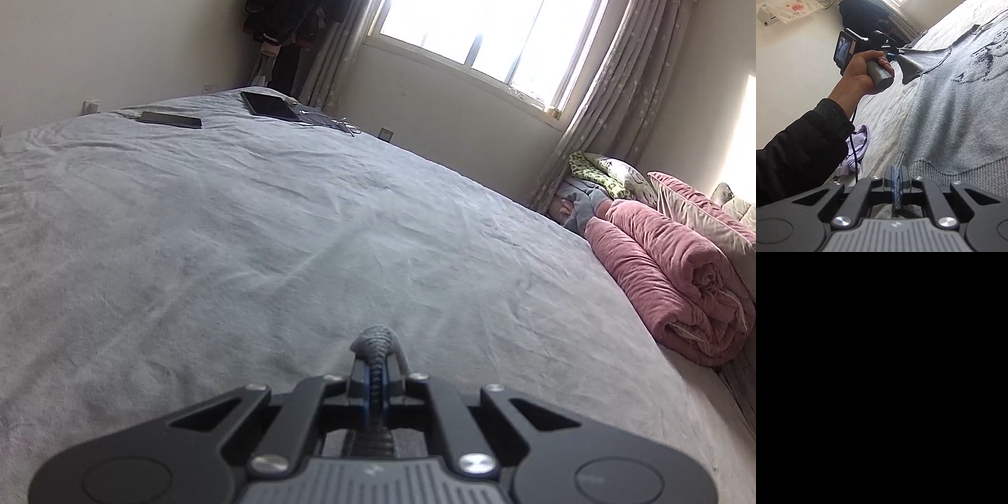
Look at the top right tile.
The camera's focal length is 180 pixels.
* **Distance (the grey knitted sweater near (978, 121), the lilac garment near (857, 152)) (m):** 0.37
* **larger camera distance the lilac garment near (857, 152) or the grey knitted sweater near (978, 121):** lilac garment
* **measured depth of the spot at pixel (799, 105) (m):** 1.66
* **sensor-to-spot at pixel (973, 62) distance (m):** 0.31
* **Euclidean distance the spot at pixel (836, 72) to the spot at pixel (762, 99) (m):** 0.95
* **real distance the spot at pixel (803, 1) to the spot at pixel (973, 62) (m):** 2.65
